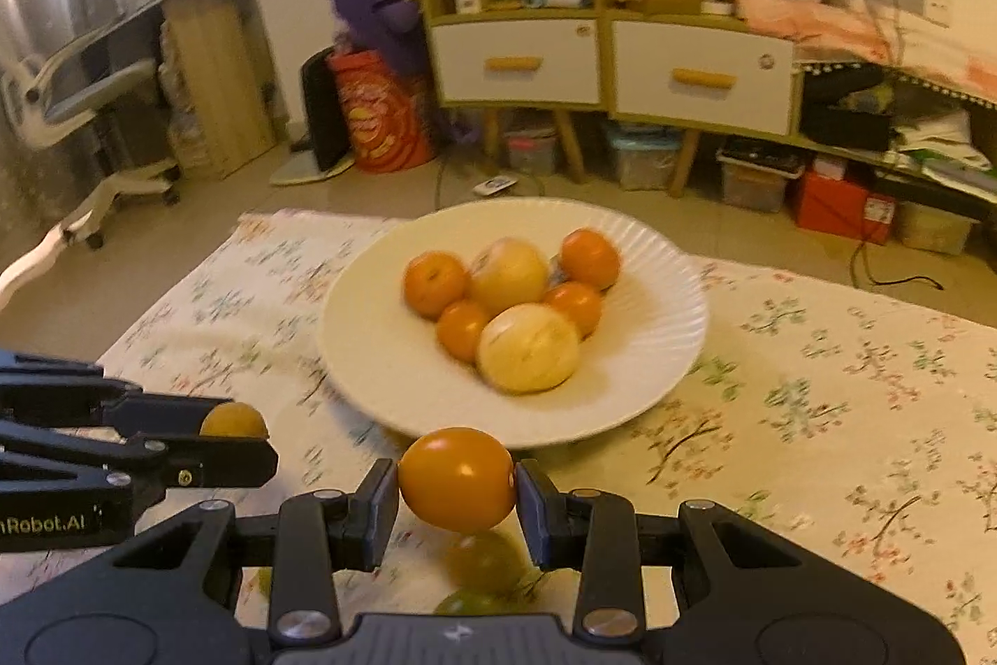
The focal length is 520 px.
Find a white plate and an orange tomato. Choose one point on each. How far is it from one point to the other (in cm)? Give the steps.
White plate: at (381, 354), depth ≈ 27.2 cm
Orange tomato: at (454, 474), depth ≈ 13.4 cm
Difference across the image ≈ 5.0 cm
Depth difference = 27.2 - 13.4 = 13.8 cm
Distance = √(difference across the image² + depth difference²) = √(5.0² + 13.8²) = 14.7 cm
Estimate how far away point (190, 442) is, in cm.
14.2
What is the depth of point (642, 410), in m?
0.203
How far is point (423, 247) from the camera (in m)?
0.335
